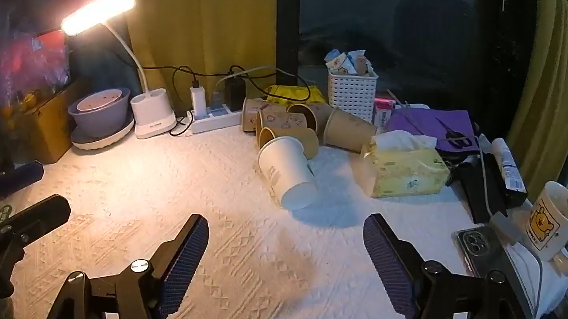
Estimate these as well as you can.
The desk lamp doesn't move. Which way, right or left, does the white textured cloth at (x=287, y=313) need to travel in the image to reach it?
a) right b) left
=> b
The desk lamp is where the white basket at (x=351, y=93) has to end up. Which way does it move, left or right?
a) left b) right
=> a
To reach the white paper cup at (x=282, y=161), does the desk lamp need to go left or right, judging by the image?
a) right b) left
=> a
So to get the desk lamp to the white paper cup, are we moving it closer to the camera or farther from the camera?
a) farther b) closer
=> b
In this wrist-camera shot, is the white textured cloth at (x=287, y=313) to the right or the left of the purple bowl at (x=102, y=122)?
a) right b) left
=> a
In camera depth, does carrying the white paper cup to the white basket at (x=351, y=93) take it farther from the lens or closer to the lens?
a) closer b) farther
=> b
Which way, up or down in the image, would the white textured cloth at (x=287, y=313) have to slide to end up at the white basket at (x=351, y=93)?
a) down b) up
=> b
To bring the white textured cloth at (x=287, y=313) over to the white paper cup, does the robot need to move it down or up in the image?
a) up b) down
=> a
